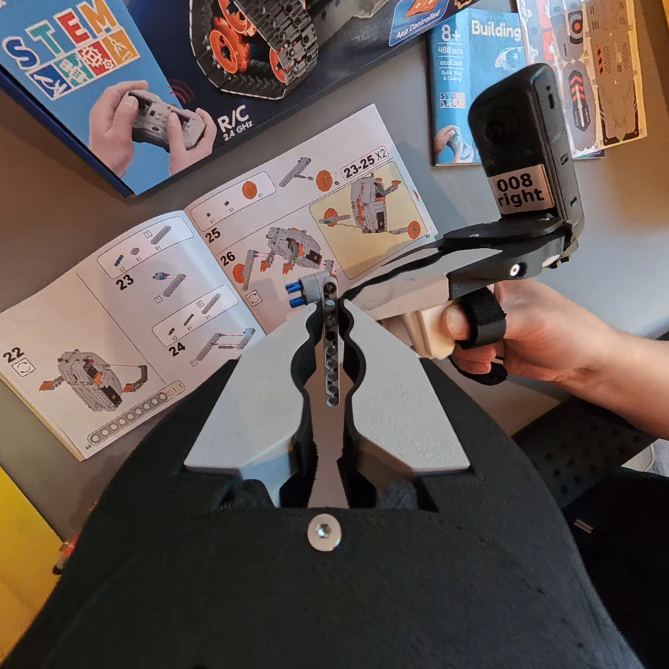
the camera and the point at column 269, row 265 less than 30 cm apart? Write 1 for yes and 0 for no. 1
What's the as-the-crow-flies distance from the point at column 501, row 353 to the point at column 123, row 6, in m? 0.294
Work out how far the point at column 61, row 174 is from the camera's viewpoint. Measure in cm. 21.1
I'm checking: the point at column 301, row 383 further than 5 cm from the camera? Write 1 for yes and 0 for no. 1
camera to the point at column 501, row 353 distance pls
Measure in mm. 227
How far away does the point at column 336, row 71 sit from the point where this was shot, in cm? 20.9
